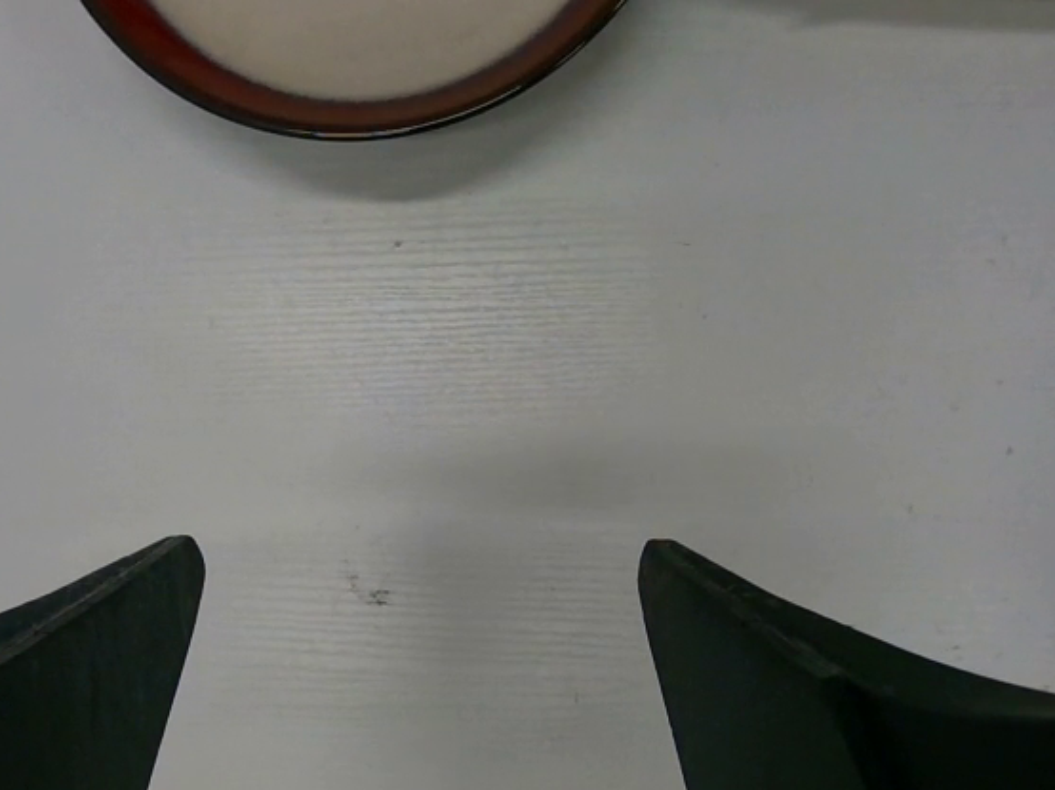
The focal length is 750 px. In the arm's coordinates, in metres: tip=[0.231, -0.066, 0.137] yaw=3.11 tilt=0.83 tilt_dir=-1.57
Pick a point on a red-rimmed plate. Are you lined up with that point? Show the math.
Red-rimmed plate: pixel (351, 46)
Going straight down, the gripper lands at: (443, 498)
Gap right in the image ≈ -0.031 m
Gap up in the image ≈ 0.152 m
Image right, in the arm's axes = (cos(yaw), sin(yaw)) = (cos(3.11), sin(3.11)) = (-1.000, 0.032)
Image up, in the arm's axes = (-sin(yaw), cos(yaw)) = (-0.032, -1.000)
Move = gap right × image right + gap up × image up = -0.031 × (-1.000, 0.032) + 0.152 × (-0.032, -1.000) = (0.026, -0.153) m
Goal = tip + move = (0.231, -0.066) + (0.026, -0.153) = (0.257, -0.219) m
Length of the move = √(0.026² + (-0.153)²) = 0.155 m
Lined up (within 0.02 m)? 0.155 ≥ 0.02, so no
